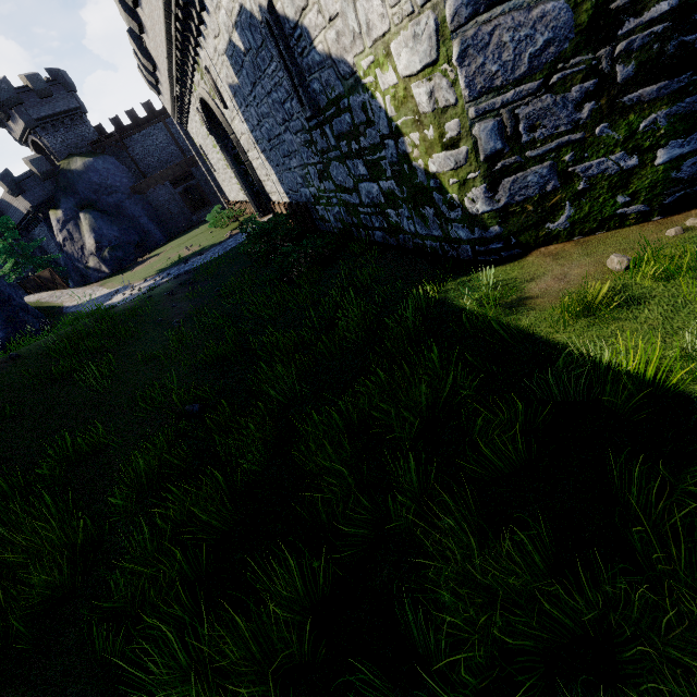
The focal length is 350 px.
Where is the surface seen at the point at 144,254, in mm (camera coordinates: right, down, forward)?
(-20929, -9655, 35719)

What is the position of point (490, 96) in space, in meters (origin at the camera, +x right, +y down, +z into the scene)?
(1.98, -3.51, 4.85)

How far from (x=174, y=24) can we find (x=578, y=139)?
50.7ft

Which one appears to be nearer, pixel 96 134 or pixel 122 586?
pixel 122 586

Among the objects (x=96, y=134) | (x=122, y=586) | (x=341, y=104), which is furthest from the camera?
(x=96, y=134)

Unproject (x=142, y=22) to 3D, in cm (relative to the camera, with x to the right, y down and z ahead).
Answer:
(-1016, -1606, 1716)

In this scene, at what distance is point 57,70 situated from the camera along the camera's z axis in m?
34.0

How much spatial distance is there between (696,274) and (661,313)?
78 cm

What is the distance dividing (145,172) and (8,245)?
16.0m

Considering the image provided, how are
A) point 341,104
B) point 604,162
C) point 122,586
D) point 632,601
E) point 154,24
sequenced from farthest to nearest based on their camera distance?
point 154,24, point 341,104, point 604,162, point 122,586, point 632,601

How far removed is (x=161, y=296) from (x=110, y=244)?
88.9ft

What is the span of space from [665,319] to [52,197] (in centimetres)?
4810

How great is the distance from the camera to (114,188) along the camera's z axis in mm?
35062

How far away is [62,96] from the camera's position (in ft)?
114

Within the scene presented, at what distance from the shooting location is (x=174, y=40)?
46.6ft

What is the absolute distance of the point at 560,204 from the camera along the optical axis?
5.44 metres

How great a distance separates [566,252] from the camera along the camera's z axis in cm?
553

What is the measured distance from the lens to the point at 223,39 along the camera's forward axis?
10836mm

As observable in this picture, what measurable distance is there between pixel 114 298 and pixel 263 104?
54.2 ft

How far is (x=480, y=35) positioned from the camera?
4.48 m

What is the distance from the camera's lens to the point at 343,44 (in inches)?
242

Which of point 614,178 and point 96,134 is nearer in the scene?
point 614,178

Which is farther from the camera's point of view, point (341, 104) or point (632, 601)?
point (341, 104)
